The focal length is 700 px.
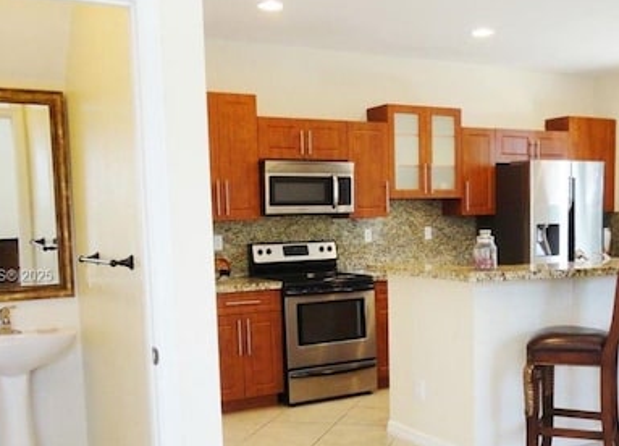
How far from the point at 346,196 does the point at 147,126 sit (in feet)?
10.5

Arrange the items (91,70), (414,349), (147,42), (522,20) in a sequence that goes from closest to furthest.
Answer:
(147,42) → (91,70) → (414,349) → (522,20)

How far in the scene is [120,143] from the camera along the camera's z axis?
2.78m

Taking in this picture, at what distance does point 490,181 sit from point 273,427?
294cm

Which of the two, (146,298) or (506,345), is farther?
(506,345)

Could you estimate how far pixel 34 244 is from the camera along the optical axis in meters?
3.53

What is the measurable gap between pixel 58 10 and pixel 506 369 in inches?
108

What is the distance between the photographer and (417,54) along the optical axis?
19.3 feet

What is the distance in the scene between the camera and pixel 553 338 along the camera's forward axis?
10.6 feet

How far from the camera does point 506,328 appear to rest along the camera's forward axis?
140 inches

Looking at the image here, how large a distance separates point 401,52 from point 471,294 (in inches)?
115

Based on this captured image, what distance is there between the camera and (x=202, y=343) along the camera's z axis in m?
2.30

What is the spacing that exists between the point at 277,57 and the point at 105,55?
2770 millimetres

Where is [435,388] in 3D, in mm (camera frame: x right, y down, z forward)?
(700, 921, 3779)

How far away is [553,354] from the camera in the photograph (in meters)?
3.21

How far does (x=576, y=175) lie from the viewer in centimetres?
588

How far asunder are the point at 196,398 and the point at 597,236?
4.79m

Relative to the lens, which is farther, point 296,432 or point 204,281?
point 296,432

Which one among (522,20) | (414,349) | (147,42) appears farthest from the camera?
(522,20)

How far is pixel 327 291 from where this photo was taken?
4.90 meters

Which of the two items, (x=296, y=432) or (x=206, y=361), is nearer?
(x=206, y=361)

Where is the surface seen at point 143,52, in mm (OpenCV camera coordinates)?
(-496, -508, 2182)

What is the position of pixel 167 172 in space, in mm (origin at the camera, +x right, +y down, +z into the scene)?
(-439, -155, 2225)
